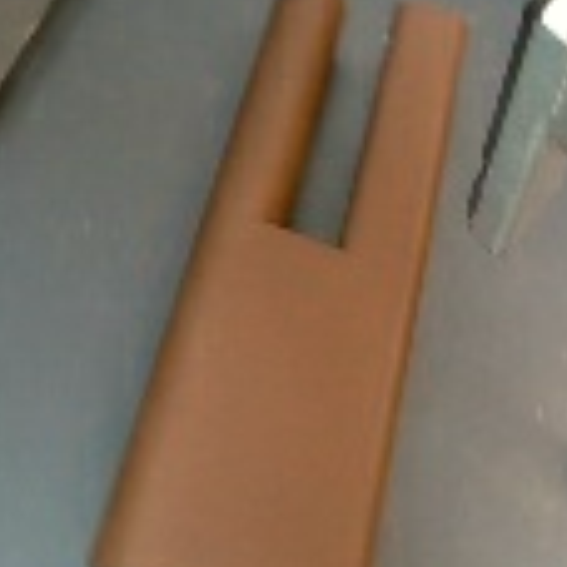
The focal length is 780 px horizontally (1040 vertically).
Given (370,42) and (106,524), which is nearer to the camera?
(106,524)

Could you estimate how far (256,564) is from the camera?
0.178 metres

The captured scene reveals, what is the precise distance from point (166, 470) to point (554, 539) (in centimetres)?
10.0

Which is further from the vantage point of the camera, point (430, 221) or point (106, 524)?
point (430, 221)

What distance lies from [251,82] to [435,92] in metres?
0.055

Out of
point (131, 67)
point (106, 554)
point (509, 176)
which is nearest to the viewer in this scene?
point (509, 176)

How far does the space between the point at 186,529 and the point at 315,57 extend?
0.374 feet

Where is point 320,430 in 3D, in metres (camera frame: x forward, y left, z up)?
(0.190, -0.009, -0.026)

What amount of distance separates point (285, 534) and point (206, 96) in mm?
119

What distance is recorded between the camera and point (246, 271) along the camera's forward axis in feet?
0.675

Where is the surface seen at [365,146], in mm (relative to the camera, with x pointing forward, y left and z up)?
(223, -23, 30)

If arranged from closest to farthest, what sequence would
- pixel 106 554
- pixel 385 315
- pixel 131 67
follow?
pixel 106 554
pixel 385 315
pixel 131 67

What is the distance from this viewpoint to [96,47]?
0.262 metres

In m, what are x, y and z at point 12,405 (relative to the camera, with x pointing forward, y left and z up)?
(0.215, 0.074, -0.025)

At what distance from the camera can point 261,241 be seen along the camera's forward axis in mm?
209

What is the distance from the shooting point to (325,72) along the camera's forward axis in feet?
0.795

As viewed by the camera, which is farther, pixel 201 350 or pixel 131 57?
pixel 131 57

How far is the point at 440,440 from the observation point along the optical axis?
0.707ft

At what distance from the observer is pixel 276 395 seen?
0.193 m

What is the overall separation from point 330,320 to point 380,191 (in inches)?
1.32

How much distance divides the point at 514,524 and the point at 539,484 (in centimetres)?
1.1

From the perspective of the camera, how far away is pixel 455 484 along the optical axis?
0.211 meters

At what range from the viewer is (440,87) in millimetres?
230
